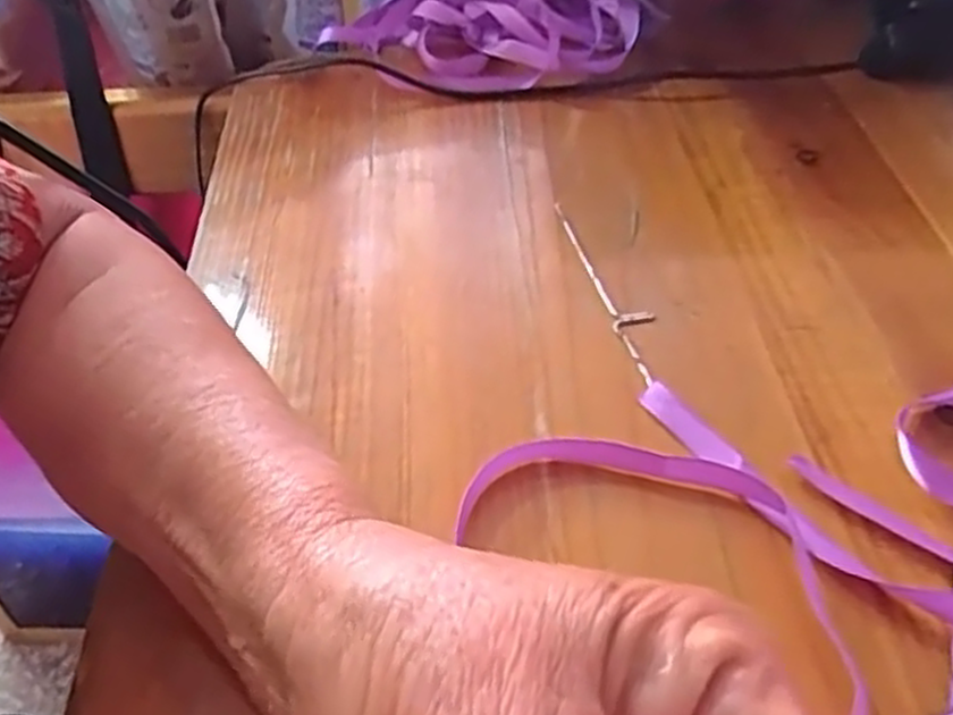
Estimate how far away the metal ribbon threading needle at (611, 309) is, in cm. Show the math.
Edge pixels: (555, 211), (655, 381)
Actual size ≈ 7.6 cm
Size in the image = sqrt((655 - 555)^2 + (381 - 211)^2) = 197 px
Focal length ≈ 890 px
Depth = focal length * actual size / size in the image = 890 * 7.6 / 197 = 34.3 cm
